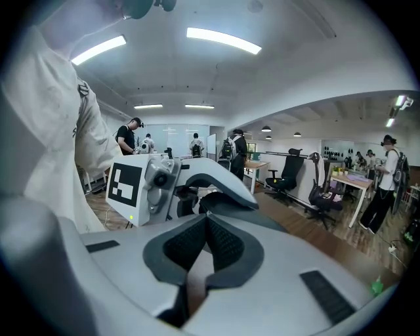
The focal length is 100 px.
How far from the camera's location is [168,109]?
180.58 inches

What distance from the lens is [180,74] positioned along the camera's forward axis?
2687mm

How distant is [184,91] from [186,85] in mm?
485

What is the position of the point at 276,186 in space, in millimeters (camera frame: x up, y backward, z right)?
(-410, -1714, 1345)

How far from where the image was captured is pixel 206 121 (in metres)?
5.018

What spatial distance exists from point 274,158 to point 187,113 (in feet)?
14.942

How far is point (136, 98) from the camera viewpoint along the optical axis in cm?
369.0

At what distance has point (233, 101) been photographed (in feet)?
14.095

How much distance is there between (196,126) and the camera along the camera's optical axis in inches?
196.96

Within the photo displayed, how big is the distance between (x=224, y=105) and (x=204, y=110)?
3.689ft

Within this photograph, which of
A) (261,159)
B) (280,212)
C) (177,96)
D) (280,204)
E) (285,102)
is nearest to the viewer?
(280,212)

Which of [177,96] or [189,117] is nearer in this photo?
[177,96]

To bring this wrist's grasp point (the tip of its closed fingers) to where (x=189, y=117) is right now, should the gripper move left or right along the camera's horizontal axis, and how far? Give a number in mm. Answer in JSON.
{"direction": "left", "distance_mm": 1003}

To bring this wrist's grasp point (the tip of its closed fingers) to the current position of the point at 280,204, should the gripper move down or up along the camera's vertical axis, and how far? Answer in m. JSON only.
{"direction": "down", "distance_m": 0.201}

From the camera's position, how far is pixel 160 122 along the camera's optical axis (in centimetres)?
466.9

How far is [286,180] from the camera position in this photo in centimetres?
166.2

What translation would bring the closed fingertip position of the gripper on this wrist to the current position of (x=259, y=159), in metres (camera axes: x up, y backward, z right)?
(0.246, -2.747, 1.579)

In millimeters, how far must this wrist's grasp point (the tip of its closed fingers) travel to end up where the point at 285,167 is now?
2520

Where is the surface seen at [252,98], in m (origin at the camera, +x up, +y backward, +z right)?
(2.474, -3.017, 1.591)

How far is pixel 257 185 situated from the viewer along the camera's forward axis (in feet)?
9.107

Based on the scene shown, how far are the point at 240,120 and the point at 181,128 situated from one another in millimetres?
2964

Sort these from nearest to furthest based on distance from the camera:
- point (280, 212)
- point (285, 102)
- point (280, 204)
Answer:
1. point (280, 212)
2. point (280, 204)
3. point (285, 102)

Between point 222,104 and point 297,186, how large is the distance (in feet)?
16.567

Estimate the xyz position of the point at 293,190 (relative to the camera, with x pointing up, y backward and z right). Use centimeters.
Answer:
(-55.4, -179.1, 191.3)

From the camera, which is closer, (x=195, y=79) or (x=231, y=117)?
(x=195, y=79)

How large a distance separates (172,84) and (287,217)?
4.843m
